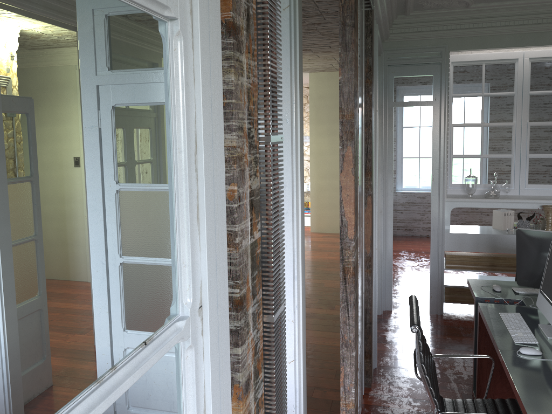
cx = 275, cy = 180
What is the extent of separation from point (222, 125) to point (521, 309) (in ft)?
9.68

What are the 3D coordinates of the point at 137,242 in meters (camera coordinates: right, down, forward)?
(-0.18, 0.08, 0.62)

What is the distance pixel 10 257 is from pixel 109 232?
5.8 inches

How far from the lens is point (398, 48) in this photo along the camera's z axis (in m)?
4.77

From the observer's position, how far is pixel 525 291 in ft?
11.0

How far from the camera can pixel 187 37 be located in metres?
0.73

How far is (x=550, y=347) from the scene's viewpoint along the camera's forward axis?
253 cm

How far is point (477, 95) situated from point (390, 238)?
5.72ft

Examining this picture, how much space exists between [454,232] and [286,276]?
289cm

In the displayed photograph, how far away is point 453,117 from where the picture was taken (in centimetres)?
504

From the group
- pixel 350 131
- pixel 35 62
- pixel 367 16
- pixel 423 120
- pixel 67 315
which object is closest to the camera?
pixel 35 62

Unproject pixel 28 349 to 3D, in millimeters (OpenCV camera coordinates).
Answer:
(-229, 156, 441)

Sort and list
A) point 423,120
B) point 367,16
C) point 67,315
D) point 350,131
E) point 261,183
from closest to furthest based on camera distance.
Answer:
1. point 67,315
2. point 261,183
3. point 350,131
4. point 367,16
5. point 423,120

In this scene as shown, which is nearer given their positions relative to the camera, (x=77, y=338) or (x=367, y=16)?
(x=77, y=338)

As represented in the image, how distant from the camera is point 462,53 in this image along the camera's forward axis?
4.97 meters

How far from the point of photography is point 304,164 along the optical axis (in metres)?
11.1

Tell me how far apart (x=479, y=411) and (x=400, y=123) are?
6613mm

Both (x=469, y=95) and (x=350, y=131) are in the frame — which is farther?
(x=469, y=95)

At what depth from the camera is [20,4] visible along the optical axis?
1.41 feet

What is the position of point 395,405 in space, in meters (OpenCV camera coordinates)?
(0.83, 1.56, 3.31)

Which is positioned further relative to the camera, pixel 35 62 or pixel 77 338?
pixel 77 338

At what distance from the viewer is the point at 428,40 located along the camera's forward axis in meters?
4.70

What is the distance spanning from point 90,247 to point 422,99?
468cm
